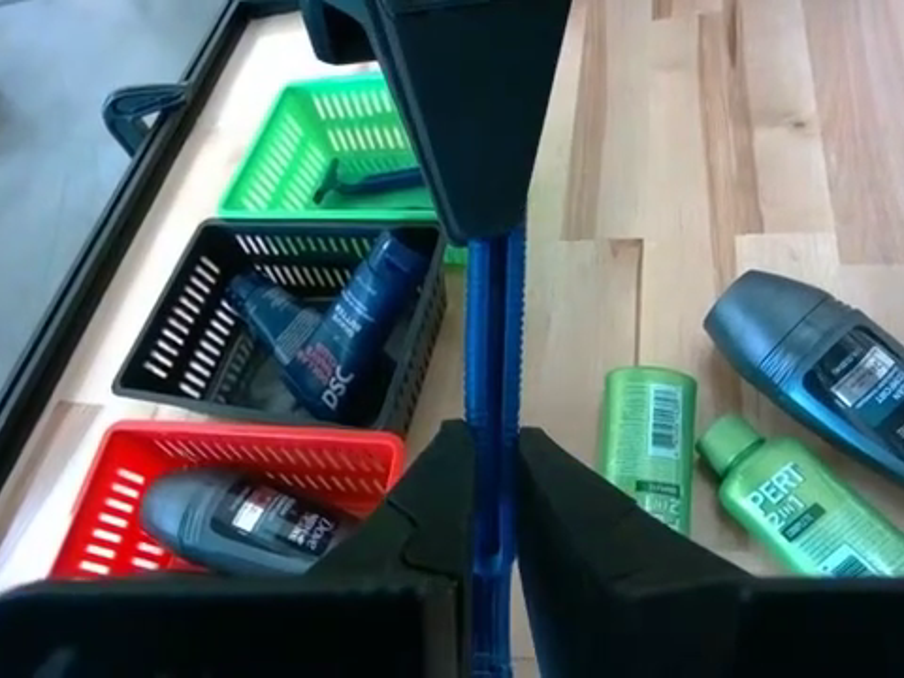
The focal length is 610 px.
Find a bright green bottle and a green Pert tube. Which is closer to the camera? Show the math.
Bright green bottle: pixel (825, 533), depth ~ 20.6 cm
Green Pert tube: pixel (648, 405), depth ~ 24.6 cm
Comparison: 20.6 < 24.6
Closer to the camera: bright green bottle
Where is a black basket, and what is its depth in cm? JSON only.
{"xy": [196, 368], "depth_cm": 34.4}
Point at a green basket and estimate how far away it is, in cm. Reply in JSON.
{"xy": [336, 115], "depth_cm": 39.8}
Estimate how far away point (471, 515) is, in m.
0.072
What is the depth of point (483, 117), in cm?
9.5
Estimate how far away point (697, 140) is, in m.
0.342
